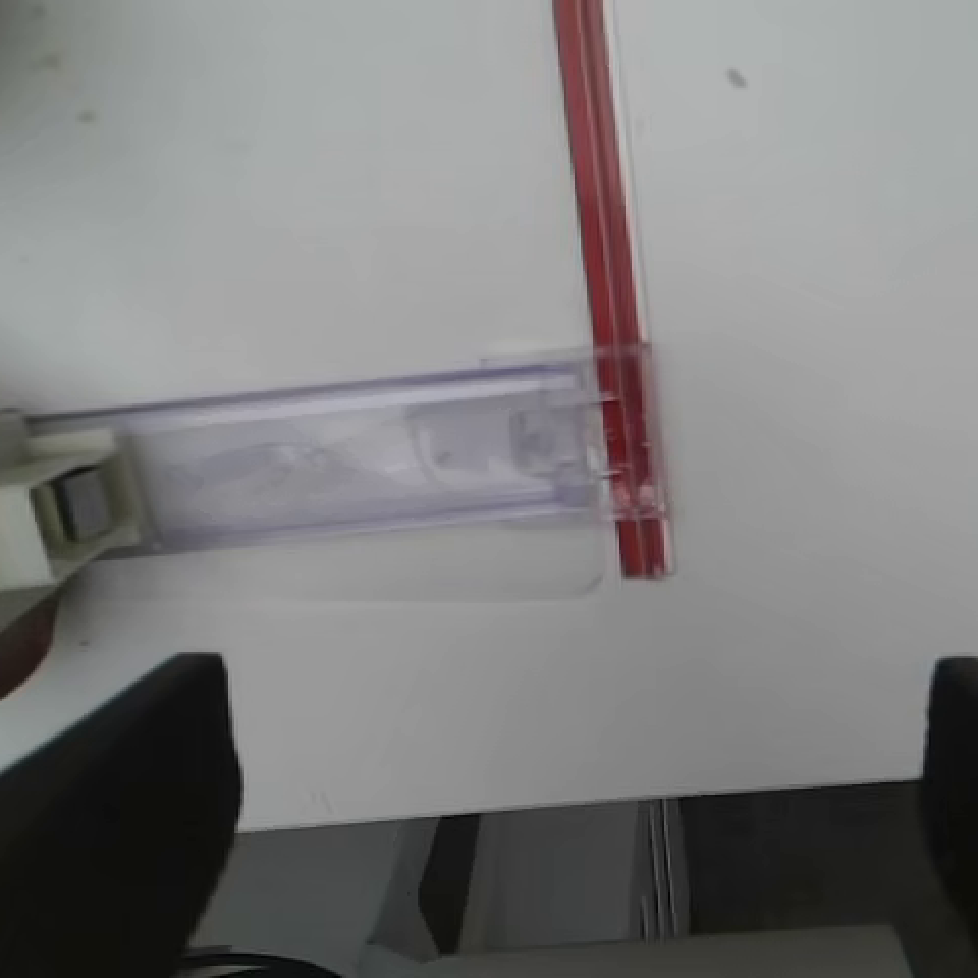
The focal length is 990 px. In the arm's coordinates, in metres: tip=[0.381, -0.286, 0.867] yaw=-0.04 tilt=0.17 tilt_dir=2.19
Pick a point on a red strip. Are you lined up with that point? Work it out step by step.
Red strip: pixel (620, 426)
Spot straight below the gripper: (627, 492)
Error right in the picture: about -0.002 m
Error up in the picture: about 0.015 m
Picture right, in the arm's axes = (cos(yaw), sin(yaw)) = (cos(-0.04), sin(-0.04)) = (0.999, -0.040)
Picture up, in the arm's axes = (-sin(yaw), cos(yaw)) = (0.040, 0.999)
Move = error right * picture right + error up * picture up = -0.002 * (0.999, -0.040) + 0.015 * (0.040, 0.999) = (-0.001, 0.015) m
Goal = tip + move = (0.381, -0.286) + (-0.001, 0.015) = (0.380, -0.271) m
Length of the move = sqrt((-0.001)^2 + 0.015^2) = 0.015 m
Lined up (within 0.02 m)? 0.015 < 0.02, so yes
